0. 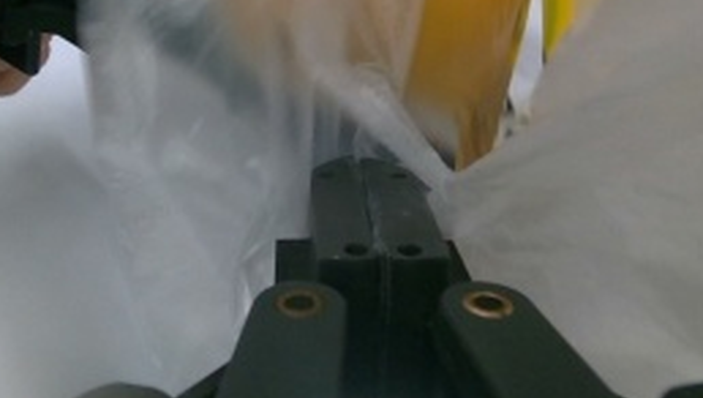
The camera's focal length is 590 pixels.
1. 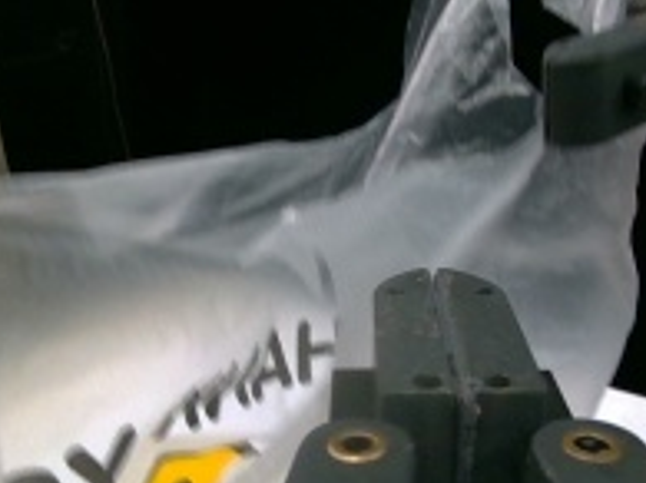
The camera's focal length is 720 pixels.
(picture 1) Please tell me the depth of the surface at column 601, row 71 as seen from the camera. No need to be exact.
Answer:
17 centimetres.
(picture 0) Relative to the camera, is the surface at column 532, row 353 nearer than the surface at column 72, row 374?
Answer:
Yep.
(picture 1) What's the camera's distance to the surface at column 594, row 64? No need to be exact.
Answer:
17 centimetres.
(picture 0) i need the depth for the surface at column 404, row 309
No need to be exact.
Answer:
8 centimetres.
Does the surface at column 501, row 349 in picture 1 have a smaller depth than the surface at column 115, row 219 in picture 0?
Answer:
Yep.
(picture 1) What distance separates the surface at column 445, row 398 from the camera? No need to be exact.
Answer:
8 centimetres.
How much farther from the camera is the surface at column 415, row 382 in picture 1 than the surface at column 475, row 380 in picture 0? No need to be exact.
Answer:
2 centimetres.
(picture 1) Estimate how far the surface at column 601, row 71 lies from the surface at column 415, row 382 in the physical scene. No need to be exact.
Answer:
12 centimetres.
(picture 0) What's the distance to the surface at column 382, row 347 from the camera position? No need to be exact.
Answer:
8 centimetres.
